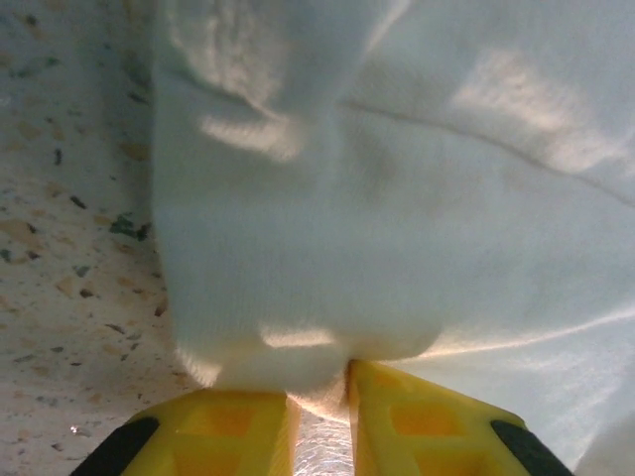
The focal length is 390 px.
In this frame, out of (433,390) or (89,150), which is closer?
(89,150)

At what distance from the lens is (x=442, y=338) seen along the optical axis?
3.61 inches

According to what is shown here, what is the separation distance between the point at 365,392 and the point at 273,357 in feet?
0.061

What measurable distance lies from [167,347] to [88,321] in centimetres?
1.5

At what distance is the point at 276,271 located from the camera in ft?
0.226

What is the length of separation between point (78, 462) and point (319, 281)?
0.243 ft

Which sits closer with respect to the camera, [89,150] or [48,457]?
[89,150]

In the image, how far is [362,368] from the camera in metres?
0.082

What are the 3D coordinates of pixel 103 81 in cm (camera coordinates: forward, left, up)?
(4.6, 2.6, 1.9)

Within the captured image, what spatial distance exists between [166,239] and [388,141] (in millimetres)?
38

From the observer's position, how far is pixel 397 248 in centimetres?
7.4

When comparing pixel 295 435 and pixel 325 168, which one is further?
pixel 295 435

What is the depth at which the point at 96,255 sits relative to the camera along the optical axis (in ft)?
0.196

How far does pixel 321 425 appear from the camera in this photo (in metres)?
0.105

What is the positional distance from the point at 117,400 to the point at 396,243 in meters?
0.066

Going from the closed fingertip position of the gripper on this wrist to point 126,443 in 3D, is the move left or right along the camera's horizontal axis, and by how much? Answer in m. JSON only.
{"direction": "left", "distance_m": 0.030}

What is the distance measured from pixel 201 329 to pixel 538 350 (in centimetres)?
9.6

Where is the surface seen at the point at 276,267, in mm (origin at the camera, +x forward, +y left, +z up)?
(69, 7, -5)

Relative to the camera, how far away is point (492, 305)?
0.303 feet

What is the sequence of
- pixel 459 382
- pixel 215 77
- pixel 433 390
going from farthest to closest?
1. pixel 459 382
2. pixel 433 390
3. pixel 215 77

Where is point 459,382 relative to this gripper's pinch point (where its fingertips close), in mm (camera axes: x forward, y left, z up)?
(16, -39, -7)

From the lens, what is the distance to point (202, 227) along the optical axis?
61 millimetres

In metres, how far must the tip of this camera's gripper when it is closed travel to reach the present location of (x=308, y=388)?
0.012

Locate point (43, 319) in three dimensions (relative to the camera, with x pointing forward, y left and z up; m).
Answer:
(0.064, 0.046, -0.014)

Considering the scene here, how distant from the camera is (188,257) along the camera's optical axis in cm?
6.3

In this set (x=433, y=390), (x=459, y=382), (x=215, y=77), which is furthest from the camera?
(x=459, y=382)
